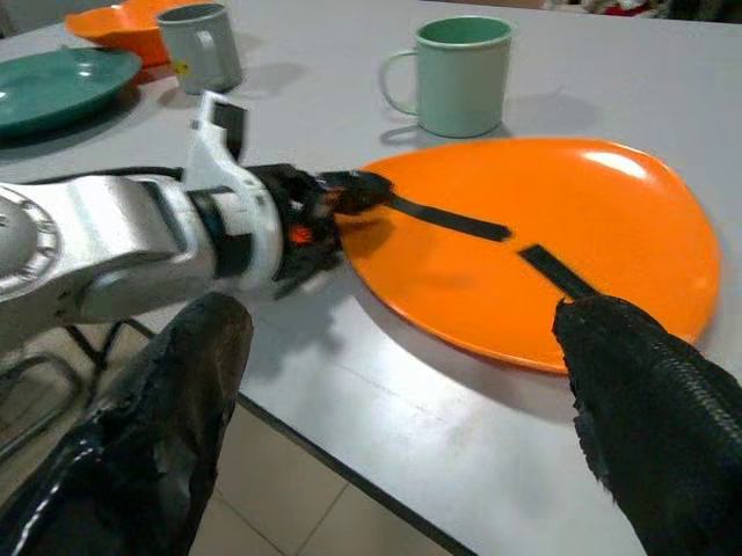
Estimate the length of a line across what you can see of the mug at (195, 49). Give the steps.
Actual span ≈ 7.0 cm
Edges: (171, 56), (234, 40)
Apparent span = √((234 − 171)² + (56 − 40)²) = 65 px
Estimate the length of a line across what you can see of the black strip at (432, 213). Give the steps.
Actual span ≈ 8.5 cm
Edges: (388, 201), (509, 236)
Apparent span = √((509 − 388)² + (236 − 201)²) = 126 px
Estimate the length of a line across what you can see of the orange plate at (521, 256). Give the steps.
Actual span ≈ 21.2 cm
Edges: (348, 256), (719, 256)
Apparent span = 719 − 348 = 371 px
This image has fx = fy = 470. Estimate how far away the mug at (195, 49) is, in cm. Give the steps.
Distance = focal length × actual span / apparent span = 470 × 7.0 / 65 = 50.6 cm
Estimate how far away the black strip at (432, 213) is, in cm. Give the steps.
Distance = focal length × actual span / apparent span = 470 × 8.5 / 126 = 31.7 cm
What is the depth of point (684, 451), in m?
0.062
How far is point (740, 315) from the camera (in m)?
0.238
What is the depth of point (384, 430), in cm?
22.4
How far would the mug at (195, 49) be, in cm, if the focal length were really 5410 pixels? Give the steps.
Distance = focal length × actual span / apparent span = 5410 × 7.0 / 65 = 582.6 cm
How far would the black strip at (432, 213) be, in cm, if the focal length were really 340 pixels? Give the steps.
Distance = focal length × actual span / apparent span = 340 × 8.5 / 126 = 22.9 cm
